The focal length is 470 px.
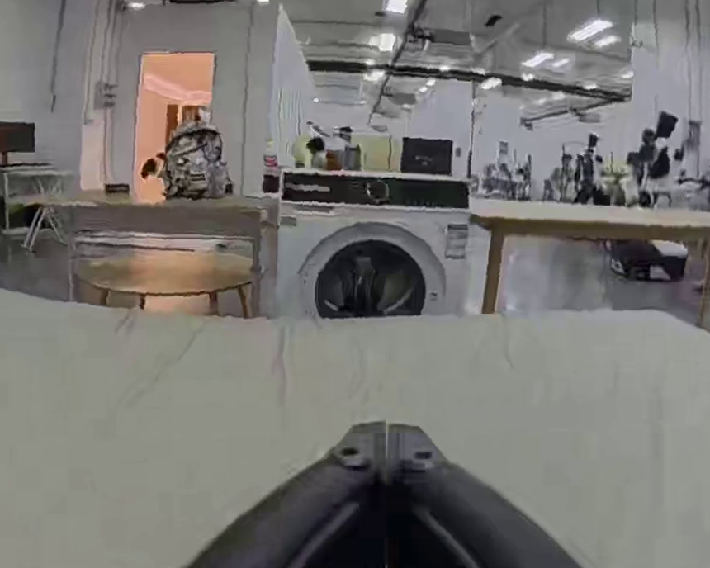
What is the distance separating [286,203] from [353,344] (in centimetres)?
71.3

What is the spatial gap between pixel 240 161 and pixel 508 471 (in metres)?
6.16

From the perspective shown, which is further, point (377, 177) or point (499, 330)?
point (377, 177)

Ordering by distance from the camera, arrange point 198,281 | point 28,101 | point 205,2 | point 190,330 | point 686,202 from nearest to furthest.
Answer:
point 190,330 → point 198,281 → point 686,202 → point 28,101 → point 205,2

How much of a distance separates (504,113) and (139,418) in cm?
789.1

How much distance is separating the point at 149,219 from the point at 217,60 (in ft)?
17.23

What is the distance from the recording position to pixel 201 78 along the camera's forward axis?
6.23m

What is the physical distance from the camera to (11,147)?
14.219ft

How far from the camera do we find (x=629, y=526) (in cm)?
34.5

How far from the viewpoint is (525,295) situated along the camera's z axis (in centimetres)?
357.4

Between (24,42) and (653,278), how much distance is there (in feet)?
25.06

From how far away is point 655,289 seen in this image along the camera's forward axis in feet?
11.88

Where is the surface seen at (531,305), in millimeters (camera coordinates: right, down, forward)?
(1301, 178, 3329)

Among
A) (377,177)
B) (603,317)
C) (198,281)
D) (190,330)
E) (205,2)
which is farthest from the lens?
(205,2)

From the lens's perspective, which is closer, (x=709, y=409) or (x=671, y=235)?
(x=709, y=409)

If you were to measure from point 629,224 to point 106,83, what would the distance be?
6480 mm

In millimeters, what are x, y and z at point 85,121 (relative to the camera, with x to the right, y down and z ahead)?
(-3524, -1973, 5196)

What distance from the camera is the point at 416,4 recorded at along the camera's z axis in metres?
6.77

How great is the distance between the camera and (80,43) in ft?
16.08

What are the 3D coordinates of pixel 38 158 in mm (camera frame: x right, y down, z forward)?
(-4167, -1492, 5107)

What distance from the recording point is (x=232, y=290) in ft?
5.46

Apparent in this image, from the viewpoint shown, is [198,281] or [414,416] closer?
[414,416]

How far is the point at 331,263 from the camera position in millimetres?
1452
